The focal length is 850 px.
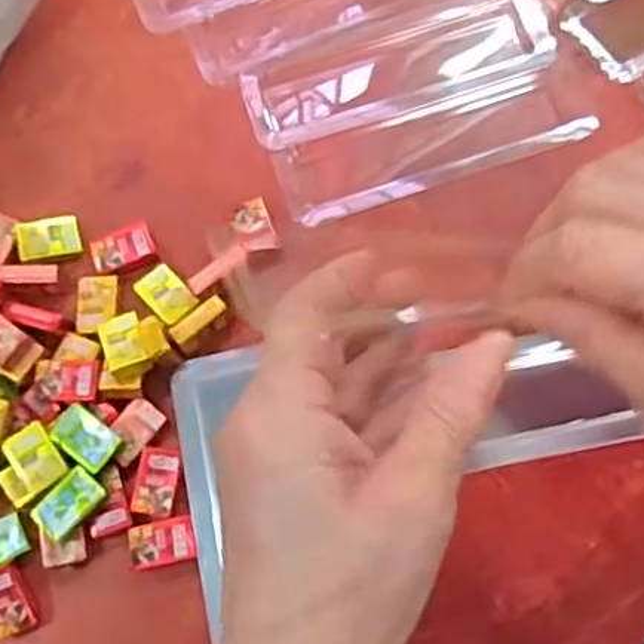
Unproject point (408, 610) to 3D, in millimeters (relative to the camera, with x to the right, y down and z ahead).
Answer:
(23, 74, 218)

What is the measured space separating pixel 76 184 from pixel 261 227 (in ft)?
0.291

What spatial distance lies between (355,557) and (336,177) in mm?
202

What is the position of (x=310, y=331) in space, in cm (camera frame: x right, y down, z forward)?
(-0.3, 0.3, 24.9)

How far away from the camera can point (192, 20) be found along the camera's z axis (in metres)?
0.395

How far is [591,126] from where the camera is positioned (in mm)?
371

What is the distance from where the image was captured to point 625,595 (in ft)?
1.043

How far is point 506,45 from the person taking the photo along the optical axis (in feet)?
1.250

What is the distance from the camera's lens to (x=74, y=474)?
0.335 m

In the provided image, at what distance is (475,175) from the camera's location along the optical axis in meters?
0.376

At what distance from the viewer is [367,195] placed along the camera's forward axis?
1.219 feet

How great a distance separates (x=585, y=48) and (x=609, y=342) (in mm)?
190

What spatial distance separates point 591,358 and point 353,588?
10.2cm

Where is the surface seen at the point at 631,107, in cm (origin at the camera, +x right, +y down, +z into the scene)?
(14.0, -9.7, 37.4)

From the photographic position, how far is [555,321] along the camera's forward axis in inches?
10.17

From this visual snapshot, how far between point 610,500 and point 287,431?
0.546 feet

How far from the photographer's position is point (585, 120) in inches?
14.62

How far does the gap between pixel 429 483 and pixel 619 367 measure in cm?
7.1
